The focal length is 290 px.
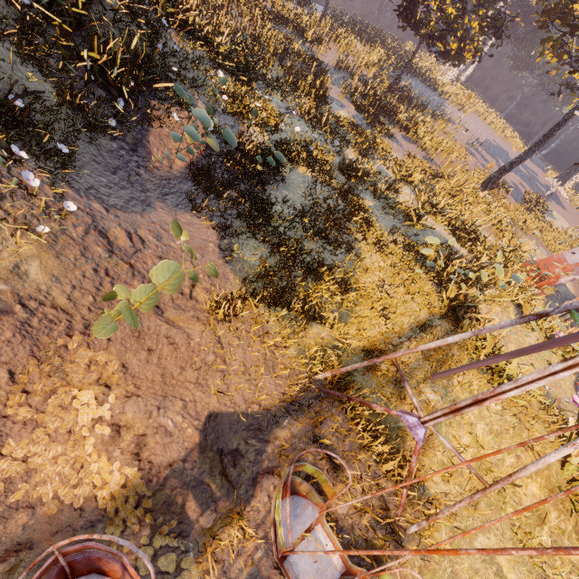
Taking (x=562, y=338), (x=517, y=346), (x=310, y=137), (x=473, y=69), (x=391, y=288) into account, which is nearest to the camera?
(x=562, y=338)

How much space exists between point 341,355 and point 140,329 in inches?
183

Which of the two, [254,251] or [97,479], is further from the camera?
[254,251]

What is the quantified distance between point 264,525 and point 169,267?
4.22 m

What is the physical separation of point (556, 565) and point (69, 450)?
9223 mm

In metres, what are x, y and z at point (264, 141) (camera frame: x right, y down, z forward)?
(-1.01, -5.99, 11.72)

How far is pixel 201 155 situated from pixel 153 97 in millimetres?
2128

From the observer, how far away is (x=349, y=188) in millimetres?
12633

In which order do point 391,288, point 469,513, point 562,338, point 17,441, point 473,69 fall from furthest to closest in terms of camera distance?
point 473,69 > point 391,288 > point 469,513 > point 17,441 > point 562,338

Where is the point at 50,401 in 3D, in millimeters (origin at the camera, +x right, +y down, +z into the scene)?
(-3658, 1708, 4426)

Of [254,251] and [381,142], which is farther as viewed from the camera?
[381,142]

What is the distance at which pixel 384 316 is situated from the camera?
29.2 ft

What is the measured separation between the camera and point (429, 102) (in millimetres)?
27922

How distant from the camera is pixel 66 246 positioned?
5156 mm

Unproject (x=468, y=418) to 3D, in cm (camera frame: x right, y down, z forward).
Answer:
(428, 309, 693)

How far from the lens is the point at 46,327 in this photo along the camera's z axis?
182 inches

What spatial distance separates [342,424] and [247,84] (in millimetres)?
15249

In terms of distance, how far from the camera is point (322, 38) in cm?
2547

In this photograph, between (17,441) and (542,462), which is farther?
(17,441)

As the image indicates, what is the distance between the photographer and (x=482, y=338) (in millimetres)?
9008

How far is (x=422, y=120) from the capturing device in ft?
82.6

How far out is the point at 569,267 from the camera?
49.6 ft

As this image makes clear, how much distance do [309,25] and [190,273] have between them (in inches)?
1142
